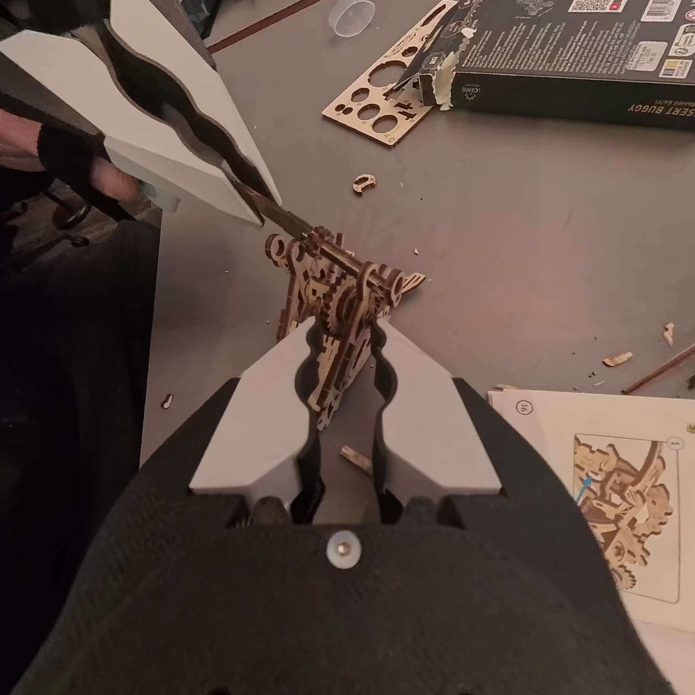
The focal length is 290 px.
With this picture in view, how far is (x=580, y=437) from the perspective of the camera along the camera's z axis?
0.121m

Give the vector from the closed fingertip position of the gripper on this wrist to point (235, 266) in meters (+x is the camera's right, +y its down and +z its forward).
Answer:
(-0.092, -0.051, 0.085)

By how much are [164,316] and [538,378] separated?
267mm

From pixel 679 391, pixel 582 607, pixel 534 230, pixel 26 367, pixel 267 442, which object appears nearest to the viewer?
pixel 582 607

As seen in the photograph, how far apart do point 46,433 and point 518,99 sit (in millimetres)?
396

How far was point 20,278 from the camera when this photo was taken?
0.859ft

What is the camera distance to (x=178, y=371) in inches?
8.47

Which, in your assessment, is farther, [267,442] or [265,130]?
[265,130]

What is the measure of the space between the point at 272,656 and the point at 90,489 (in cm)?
23.5

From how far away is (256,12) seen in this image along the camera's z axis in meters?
0.377

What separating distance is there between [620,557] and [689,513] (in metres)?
0.030

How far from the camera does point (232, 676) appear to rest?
37 mm

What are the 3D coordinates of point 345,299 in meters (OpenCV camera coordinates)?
(-0.001, -0.023, 0.138)

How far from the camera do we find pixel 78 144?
13.1 cm

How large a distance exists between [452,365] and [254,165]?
0.145 meters

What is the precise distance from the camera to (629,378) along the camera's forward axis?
0.468 feet

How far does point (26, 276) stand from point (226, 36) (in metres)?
0.382

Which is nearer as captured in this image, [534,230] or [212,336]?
[534,230]

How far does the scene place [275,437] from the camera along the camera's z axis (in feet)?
0.241

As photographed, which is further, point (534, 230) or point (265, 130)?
point (265, 130)

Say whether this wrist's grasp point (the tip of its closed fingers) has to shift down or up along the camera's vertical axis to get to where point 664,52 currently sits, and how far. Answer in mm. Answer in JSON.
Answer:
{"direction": "up", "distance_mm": 157}

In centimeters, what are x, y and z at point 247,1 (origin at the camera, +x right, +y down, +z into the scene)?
(-13.4, -46.6, 39.3)

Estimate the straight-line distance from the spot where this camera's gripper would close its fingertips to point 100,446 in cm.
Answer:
20.4

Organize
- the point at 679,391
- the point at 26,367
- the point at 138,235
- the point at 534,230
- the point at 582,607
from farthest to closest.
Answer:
the point at 138,235 → the point at 26,367 → the point at 534,230 → the point at 679,391 → the point at 582,607

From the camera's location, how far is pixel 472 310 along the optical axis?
174 mm

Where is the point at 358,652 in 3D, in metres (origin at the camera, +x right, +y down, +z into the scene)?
(0.002, 0.041, 0.039)

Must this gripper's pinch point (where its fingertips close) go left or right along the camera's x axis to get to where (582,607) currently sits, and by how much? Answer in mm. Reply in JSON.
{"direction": "right", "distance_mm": 37}
